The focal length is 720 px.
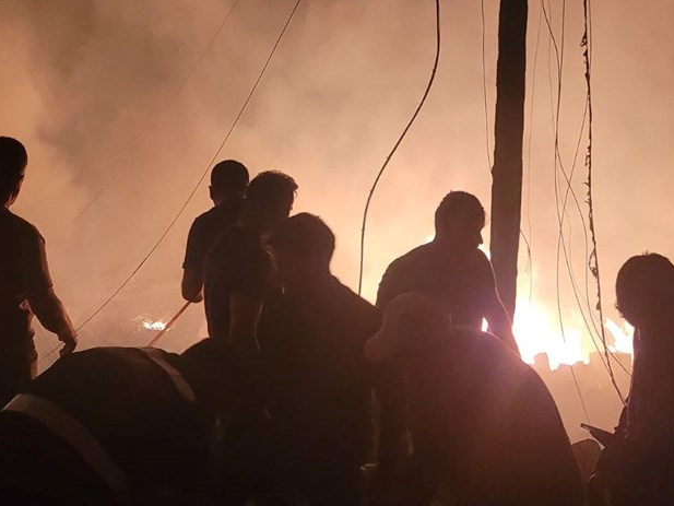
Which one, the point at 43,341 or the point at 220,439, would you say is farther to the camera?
the point at 43,341

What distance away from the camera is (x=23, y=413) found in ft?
7.15

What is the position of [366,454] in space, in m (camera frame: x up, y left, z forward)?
(-1.03, -0.15, 3.64)

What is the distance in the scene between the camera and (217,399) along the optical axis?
2.65 meters

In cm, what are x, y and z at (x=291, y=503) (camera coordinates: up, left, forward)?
(-139, 26, 390)

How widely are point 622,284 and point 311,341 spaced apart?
146cm

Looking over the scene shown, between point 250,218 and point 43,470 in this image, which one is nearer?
point 43,470

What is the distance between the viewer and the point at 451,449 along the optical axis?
9.77ft

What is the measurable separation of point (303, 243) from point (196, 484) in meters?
1.39

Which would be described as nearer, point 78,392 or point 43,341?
point 78,392

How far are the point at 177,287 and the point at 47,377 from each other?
137 ft

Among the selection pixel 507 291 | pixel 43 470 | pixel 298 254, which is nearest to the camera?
pixel 43 470

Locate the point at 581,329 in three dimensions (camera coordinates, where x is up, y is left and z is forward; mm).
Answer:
(-4646, -14717, 43449)

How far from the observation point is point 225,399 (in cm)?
269

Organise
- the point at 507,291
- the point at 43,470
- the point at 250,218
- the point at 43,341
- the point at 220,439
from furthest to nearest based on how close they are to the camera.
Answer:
the point at 43,341, the point at 507,291, the point at 250,218, the point at 220,439, the point at 43,470

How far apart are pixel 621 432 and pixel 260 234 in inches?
88.2

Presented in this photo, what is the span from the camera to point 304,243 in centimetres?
360

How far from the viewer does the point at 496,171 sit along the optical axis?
6.85m

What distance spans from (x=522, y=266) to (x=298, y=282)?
136 ft

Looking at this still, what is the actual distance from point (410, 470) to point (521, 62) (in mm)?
4632

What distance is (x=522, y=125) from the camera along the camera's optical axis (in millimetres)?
6763

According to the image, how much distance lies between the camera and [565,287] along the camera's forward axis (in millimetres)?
49828

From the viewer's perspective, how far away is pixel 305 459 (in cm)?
353
